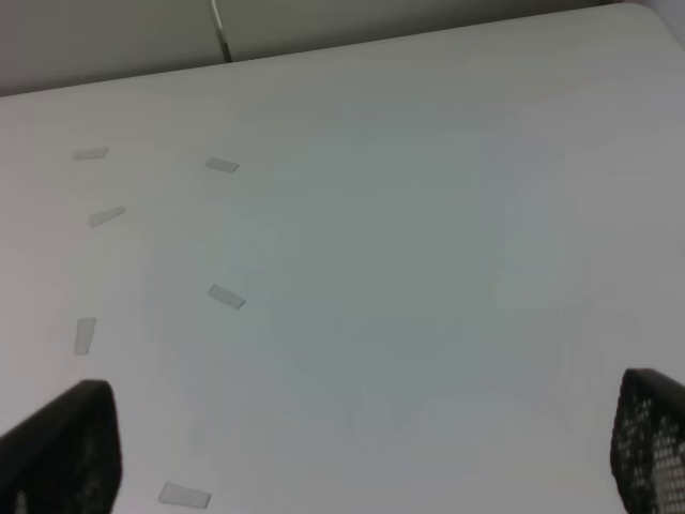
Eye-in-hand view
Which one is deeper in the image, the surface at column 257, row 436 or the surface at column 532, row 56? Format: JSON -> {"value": "surface at column 532, row 56"}
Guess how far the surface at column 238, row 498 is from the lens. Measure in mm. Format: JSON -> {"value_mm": 378}
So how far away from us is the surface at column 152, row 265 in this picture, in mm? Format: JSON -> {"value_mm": 508}
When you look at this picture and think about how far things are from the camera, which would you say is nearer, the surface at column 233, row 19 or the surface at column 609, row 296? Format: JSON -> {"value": "surface at column 609, row 296"}
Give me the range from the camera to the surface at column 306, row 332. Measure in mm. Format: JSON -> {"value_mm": 450}
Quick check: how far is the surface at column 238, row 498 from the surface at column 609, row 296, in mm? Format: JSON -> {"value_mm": 271}
